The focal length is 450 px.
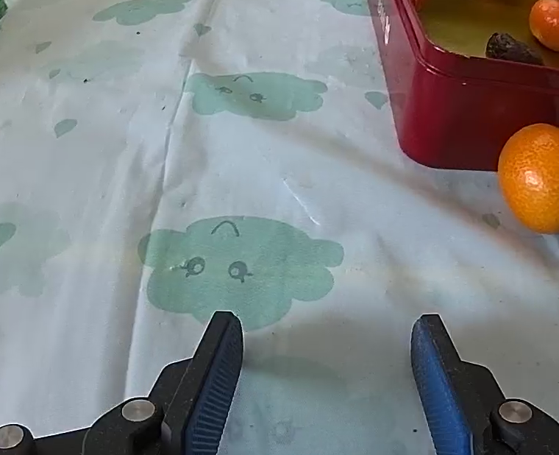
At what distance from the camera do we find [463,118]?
0.153 metres

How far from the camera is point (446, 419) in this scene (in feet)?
0.269

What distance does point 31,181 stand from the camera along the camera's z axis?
0.572 feet

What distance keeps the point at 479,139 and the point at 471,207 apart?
0.027 m

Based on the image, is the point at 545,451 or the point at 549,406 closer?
the point at 545,451

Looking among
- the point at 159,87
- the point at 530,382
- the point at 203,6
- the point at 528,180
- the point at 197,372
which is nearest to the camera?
the point at 197,372

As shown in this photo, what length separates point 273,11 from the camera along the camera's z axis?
0.261 metres

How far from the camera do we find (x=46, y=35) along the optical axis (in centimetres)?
25.9

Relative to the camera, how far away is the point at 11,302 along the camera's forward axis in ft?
0.458

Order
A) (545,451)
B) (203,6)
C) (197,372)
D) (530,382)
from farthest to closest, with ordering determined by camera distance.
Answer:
1. (203,6)
2. (530,382)
3. (197,372)
4. (545,451)

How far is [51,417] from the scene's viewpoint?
0.116 metres

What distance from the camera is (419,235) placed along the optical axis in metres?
0.153

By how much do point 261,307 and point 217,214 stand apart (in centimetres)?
4.1

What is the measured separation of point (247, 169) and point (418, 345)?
3.74 inches

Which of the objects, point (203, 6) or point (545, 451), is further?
point (203, 6)

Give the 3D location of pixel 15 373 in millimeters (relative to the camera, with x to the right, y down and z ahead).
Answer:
(-87, 48, 123)

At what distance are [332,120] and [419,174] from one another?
0.046 meters

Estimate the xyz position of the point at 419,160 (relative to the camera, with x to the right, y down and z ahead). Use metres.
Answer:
(0.056, -0.027, 0.174)

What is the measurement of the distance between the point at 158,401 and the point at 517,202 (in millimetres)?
131

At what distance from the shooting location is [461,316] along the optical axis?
133 mm

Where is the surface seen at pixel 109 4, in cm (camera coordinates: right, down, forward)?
(-12.6, -15.7, 28.1)

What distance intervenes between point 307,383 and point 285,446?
0.020 m

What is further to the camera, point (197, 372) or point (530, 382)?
point (530, 382)
